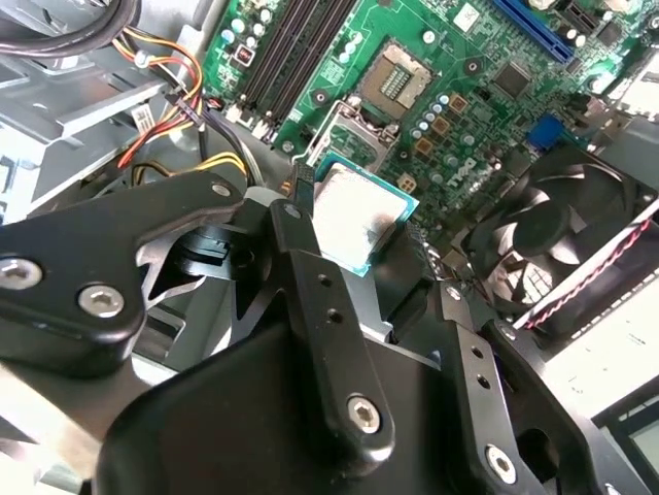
Checking: how far is the open cpu socket at [397, 74] from the black fan at [556, 237]? No need to be exact. 149mm
Which one's nearer, the spot at pixel [510, 213] or the black fan at [556, 237]? the black fan at [556, 237]
Distance from camera: which is greater, the spot at pixel [382, 430] or the open cpu socket at [397, 74]? the open cpu socket at [397, 74]
For this image, determine the depth of the spot at pixel [549, 358]. No need to be exact. 201mm
Q: distance between the spot at pixel [125, 68] and the spot at pixel [277, 300]? No need to be exact. 237mm
Please compare the spot at pixel [125, 68] and the spot at pixel [410, 420] and say which is nearer to the camera. the spot at pixel [410, 420]
Let me check the distance from the spot at pixel [510, 213] to the spot at pixel [459, 370]. No need to be exact. 210mm
Along the viewing direction, how far away is the spot at pixel [459, 370]? No need to be exact. 87mm
